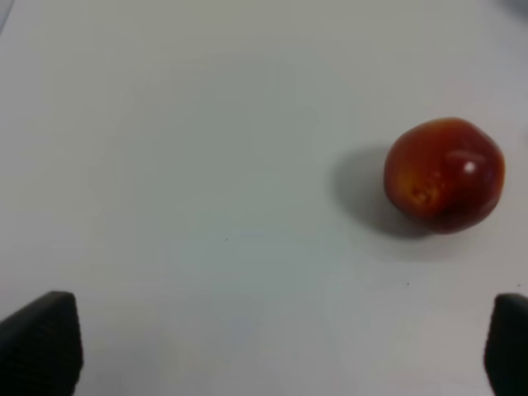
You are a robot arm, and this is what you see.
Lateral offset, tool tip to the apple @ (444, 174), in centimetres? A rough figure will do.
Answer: 11 cm to the right, approximately.
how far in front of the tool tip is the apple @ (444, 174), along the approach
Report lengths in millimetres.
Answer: About 187 mm along the axis.
